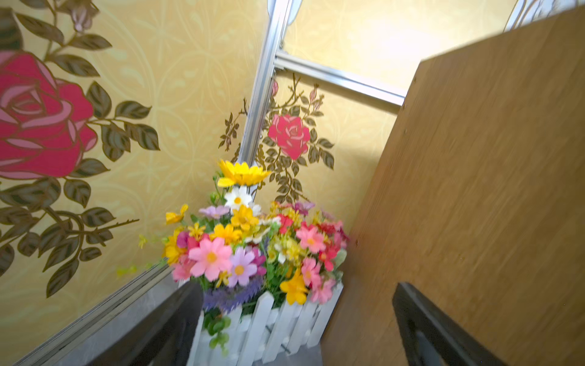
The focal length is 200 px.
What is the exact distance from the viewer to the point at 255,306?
22.9 cm

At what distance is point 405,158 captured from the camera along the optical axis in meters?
0.229

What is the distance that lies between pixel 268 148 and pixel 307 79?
206 millimetres

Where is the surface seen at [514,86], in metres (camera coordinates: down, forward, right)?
(-0.056, 0.134, 0.144)

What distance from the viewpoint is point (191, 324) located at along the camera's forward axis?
8.9cm

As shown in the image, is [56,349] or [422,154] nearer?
[422,154]

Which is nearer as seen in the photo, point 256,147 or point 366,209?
point 366,209

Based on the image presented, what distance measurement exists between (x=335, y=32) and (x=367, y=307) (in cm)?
52.4

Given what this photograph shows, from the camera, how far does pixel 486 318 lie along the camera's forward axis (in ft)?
0.378

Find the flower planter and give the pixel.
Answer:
(252, 247)

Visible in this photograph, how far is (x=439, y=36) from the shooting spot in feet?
1.432

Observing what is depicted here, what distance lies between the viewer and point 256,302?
231 mm

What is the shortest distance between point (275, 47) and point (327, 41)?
4.97 inches

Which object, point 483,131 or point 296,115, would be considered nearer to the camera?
point 483,131

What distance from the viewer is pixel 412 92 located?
0.253 metres

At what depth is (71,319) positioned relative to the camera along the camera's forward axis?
0.285m

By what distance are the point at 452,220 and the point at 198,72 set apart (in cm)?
39.6

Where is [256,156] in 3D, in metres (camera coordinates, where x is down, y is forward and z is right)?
(-0.061, 0.620, -0.115)
